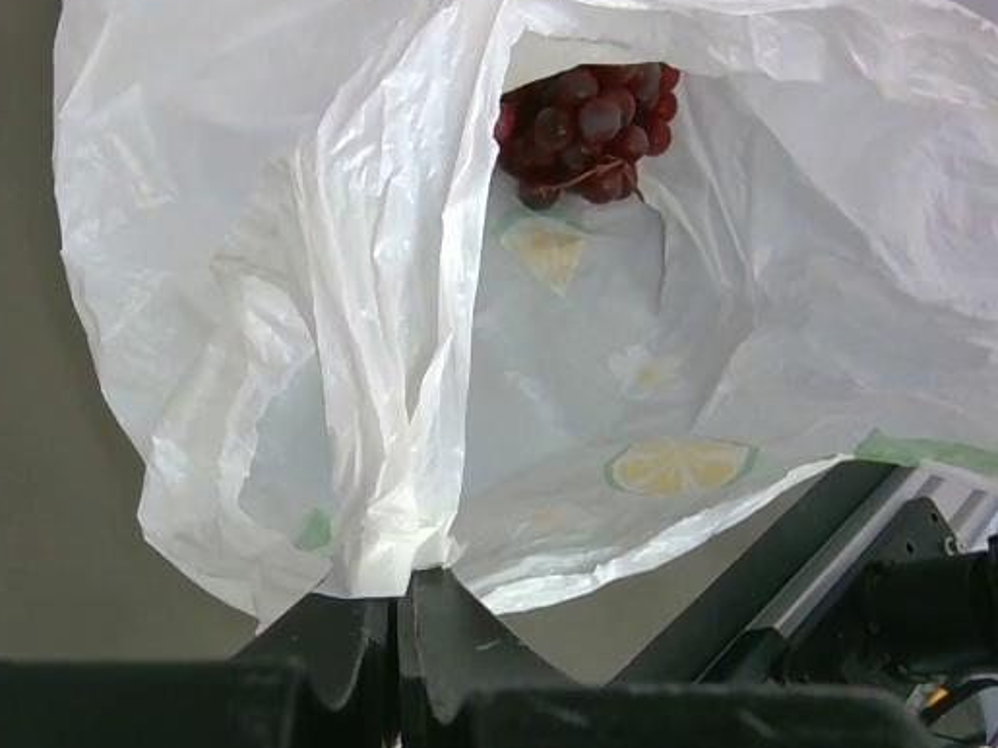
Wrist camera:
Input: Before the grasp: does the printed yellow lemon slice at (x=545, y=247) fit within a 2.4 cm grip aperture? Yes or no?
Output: no
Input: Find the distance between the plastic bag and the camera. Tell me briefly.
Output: About 11.7 cm.
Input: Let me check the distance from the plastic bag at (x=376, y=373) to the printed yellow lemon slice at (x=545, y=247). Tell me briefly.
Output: Roughly 32.4 cm.
